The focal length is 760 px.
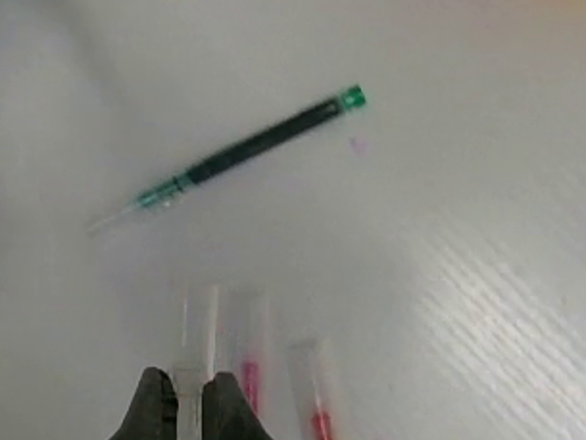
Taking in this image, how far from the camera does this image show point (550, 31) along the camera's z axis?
33.7cm

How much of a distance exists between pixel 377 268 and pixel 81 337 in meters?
0.142

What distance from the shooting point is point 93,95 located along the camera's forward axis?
36.0 cm

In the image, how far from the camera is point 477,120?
13.29 inches

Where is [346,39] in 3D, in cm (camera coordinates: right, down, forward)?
(2.3, -8.0, 34.7)

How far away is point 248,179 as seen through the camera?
34.7 centimetres

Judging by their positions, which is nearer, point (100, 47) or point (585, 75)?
point (585, 75)

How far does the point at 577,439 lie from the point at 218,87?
0.217m

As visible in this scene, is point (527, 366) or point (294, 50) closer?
point (527, 366)

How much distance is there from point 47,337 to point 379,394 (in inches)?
6.24

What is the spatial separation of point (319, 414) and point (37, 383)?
0.448 ft

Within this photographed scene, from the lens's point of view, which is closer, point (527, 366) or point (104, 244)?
point (527, 366)

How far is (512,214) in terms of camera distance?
1.091 ft

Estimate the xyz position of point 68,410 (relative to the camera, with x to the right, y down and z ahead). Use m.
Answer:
(-0.108, 0.091, 0.348)

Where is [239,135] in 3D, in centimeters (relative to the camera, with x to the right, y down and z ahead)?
(-2.5, -3.8, 35.0)

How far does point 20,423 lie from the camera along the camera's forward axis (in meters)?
0.350

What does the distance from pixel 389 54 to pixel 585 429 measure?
0.179 m

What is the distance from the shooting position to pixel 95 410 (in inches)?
13.65

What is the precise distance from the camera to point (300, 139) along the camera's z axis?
1.134ft

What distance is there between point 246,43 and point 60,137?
0.100 meters

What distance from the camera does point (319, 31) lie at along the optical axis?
34.9cm
